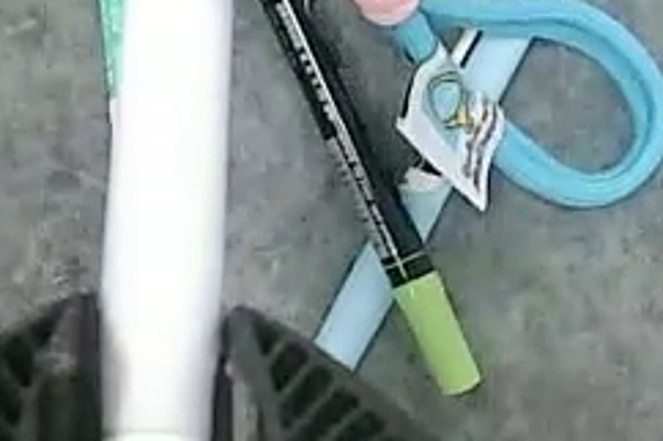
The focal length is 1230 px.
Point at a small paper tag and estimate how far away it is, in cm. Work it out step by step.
Position in the image: (450, 119)
Edge pixels: (411, 80), (492, 165)
Span in the image = sqrt((492 - 411)**2 + (165 - 80)**2) = 117 px
Physical span ~ 2.7 cm
Distance = focal length * physical span / span in the image = 1230 * 2.7 / 117 = 28.4 cm
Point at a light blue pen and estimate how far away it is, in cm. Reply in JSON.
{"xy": [491, 61], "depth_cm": 28.1}
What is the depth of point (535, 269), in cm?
28.3
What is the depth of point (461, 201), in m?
0.280
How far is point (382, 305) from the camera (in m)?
0.266
